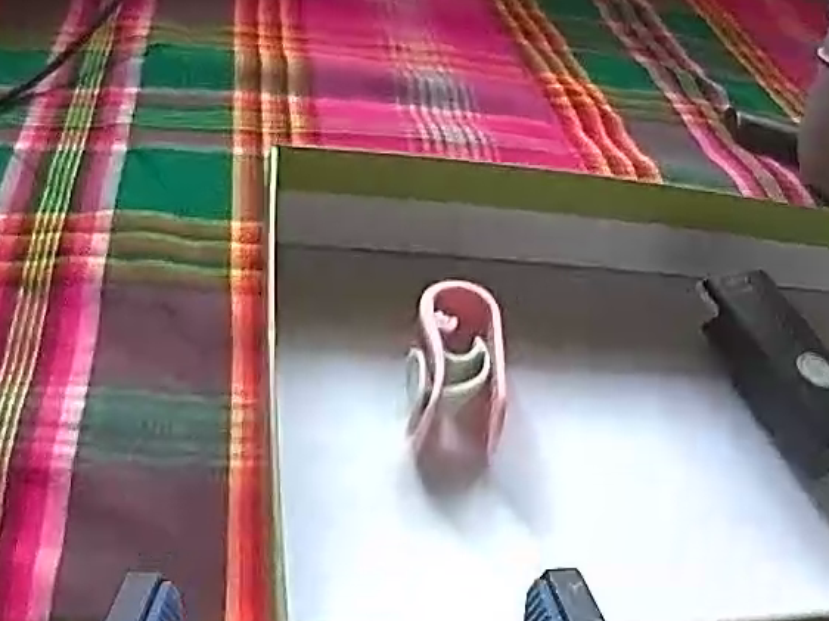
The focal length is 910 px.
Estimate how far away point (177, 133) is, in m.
0.304
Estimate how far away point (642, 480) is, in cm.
22.3
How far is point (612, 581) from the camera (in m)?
0.200
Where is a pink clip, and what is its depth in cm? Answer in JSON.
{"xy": [462, 341], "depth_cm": 23.1}
